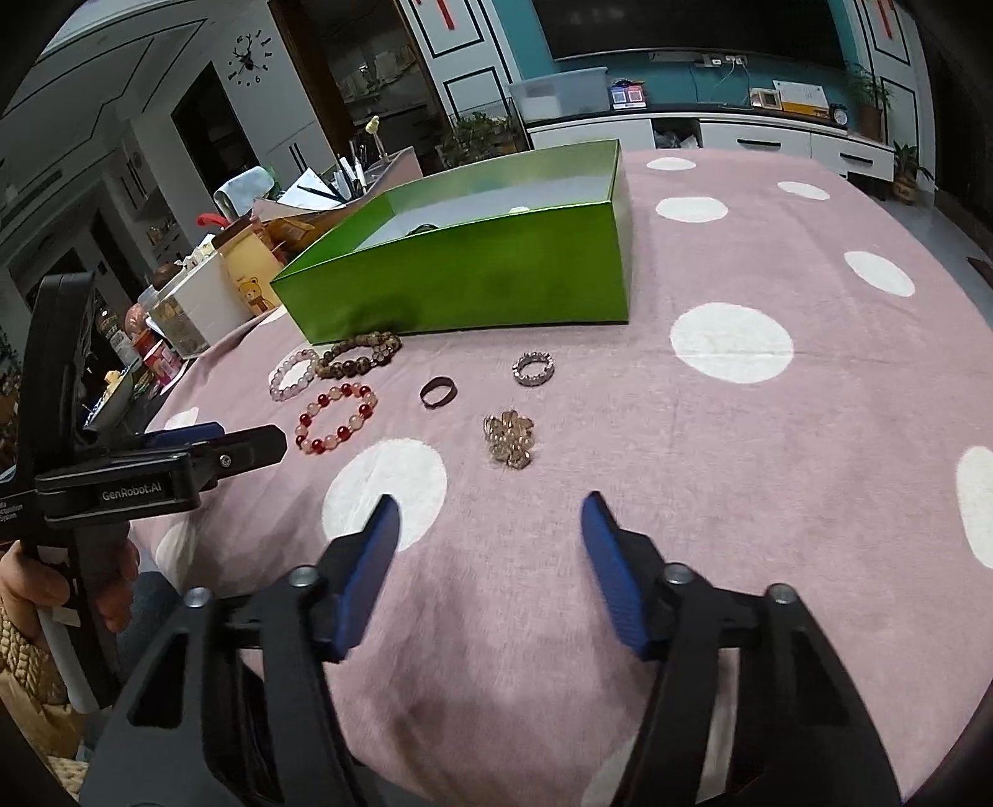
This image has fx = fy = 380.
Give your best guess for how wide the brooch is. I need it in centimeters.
2.2 cm.
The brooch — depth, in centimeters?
16.4 cm.
